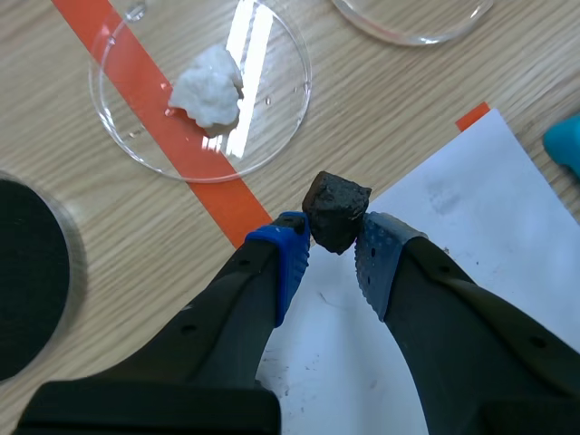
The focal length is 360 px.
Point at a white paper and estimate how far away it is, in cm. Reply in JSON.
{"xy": [471, 236], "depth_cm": 16.1}
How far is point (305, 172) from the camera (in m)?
0.158
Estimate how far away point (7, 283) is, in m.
0.139
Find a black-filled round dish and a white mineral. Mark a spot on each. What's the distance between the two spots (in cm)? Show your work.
Black-filled round dish: at (26, 271), depth: about 14.0 cm
White mineral: at (209, 89), depth: about 14.2 cm
Gap across the image: about 10.3 cm
Depth gap = 14.2 - 14.0 = 0.2 cm
Total distance = sqrt(gap across the image^2 + depth gap^2) = sqrt(10.3^2 + 0.2^2) = 10.3 cm
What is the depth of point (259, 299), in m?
0.104
